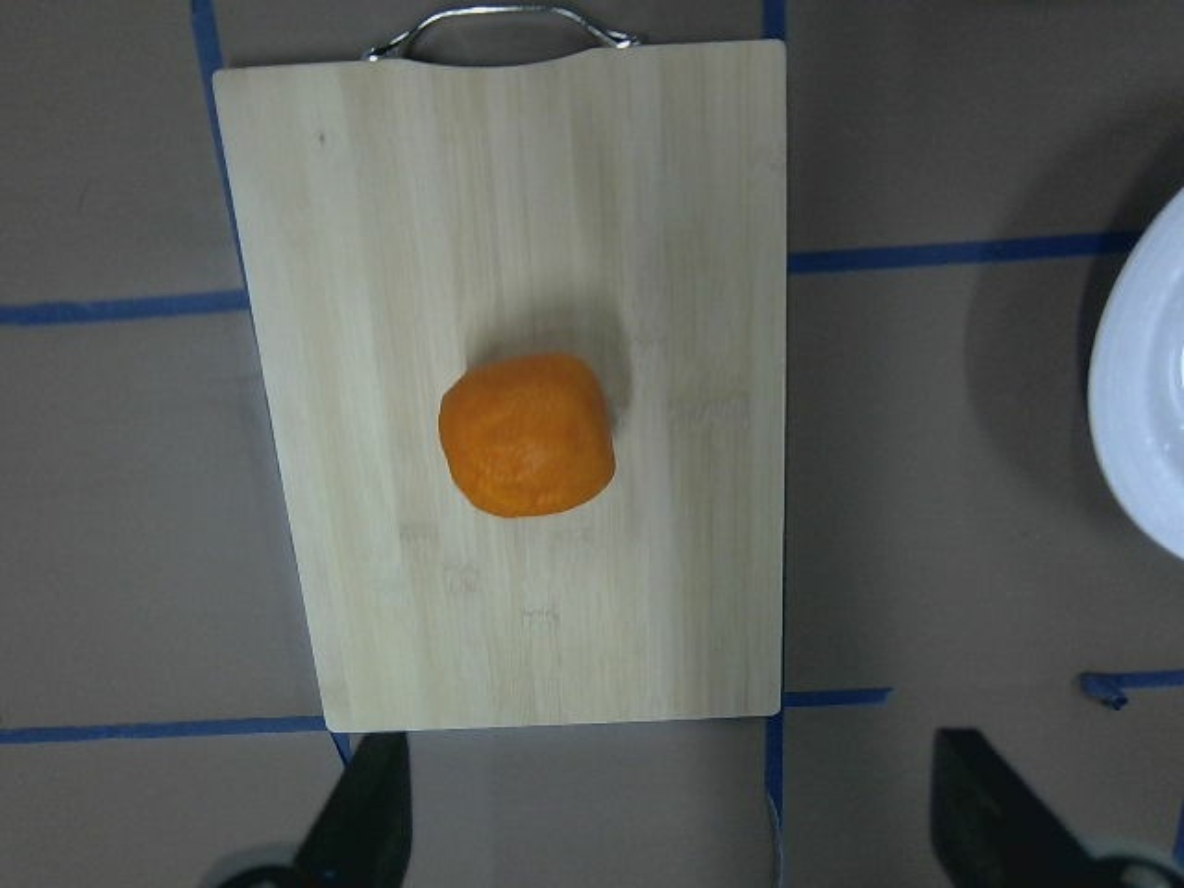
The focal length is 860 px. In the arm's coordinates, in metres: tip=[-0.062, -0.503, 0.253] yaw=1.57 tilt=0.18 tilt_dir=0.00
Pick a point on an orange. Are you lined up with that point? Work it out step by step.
Orange: at (530, 435)
Where the gripper would land: (625, 409)
Offset right in the image ≈ -0.040 m
Offset up in the image ≈ 0.008 m (as if seen from straight overhead; perspective puts the point's pixel below the landing spot)
Image right, in the arm's axes = (cos(yaw), sin(yaw)) = (cos(1.57), sin(1.57)) = (0.001, 1.000)
Image up, in the arm's axes = (-sin(yaw), cos(yaw)) = (-1.000, 0.001)
Move = offset right × image right + offset up × image up = -0.040 × (0.001, 1.000) + 0.008 × (-1.000, 0.001) = (-0.008, -0.040) m
New position = tip + move = (-0.062, -0.503) + (-0.008, -0.040) = (-0.070, -0.543) m
Length of the move = √((-0.008)² + (-0.040)²) = 0.041 m
Lined up (within 0.02 m)? 0.041 ≥ 0.02, so no
